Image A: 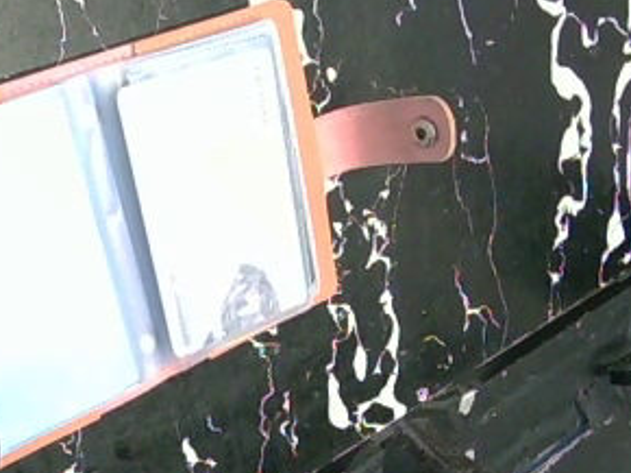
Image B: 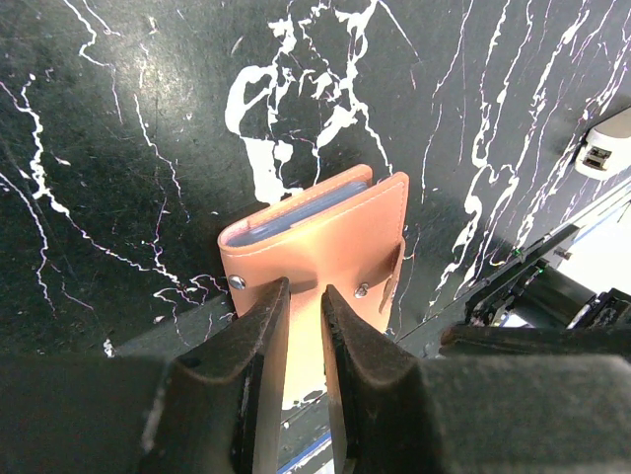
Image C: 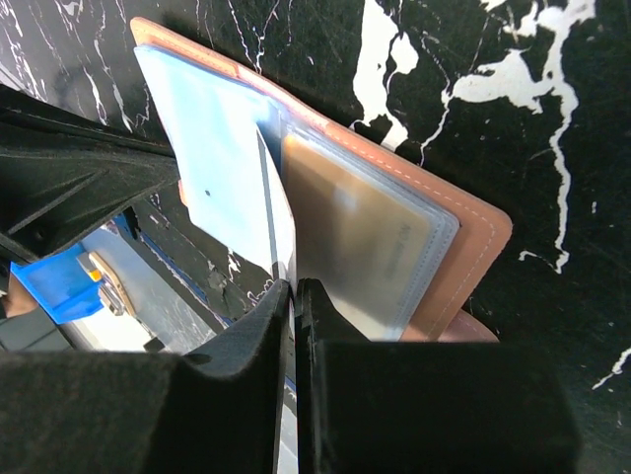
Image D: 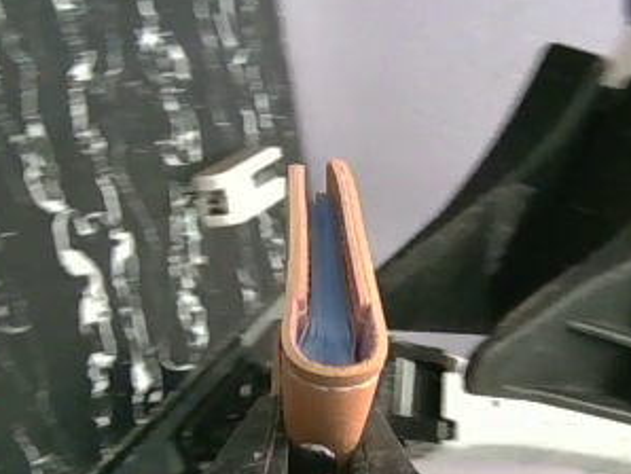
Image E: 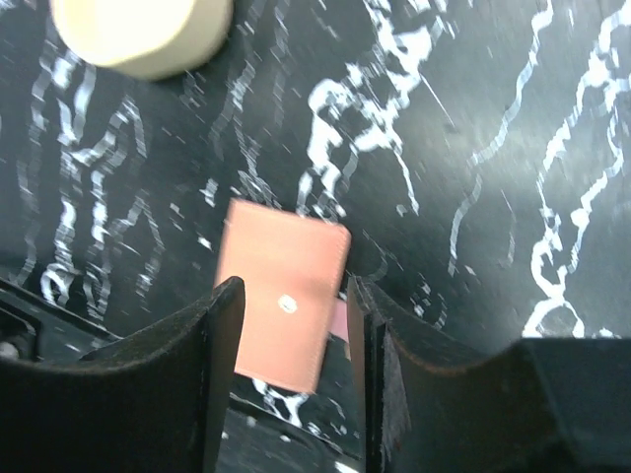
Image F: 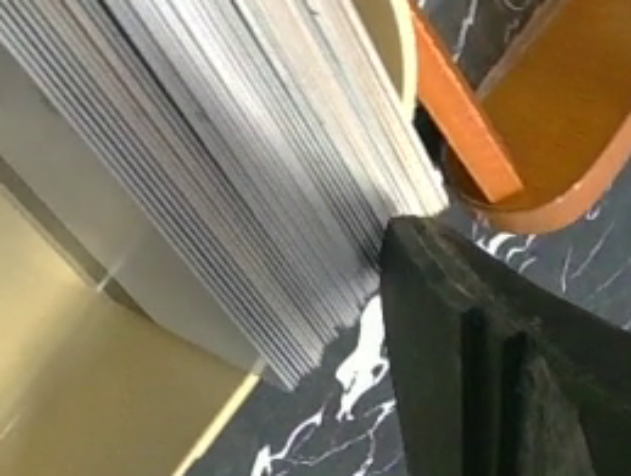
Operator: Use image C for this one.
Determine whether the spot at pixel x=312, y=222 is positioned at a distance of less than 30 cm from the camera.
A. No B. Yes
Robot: B
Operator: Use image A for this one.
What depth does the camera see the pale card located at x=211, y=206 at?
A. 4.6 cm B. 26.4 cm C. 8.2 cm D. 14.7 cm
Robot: B
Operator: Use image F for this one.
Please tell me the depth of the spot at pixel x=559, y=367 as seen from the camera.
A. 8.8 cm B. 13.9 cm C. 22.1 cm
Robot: A
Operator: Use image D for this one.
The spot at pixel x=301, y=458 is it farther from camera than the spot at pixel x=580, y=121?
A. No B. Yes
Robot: A
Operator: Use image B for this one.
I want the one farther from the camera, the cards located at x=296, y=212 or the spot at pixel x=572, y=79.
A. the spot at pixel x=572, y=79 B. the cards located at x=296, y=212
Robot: A
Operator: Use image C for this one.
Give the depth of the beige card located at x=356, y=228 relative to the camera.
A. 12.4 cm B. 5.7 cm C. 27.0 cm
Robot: A
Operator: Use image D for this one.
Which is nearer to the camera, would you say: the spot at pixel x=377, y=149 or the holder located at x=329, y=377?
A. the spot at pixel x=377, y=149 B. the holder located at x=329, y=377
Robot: B
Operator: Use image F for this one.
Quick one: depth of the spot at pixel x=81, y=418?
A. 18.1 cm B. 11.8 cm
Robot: A
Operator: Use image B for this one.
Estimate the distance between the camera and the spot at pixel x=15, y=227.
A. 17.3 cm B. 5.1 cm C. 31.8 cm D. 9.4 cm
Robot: D
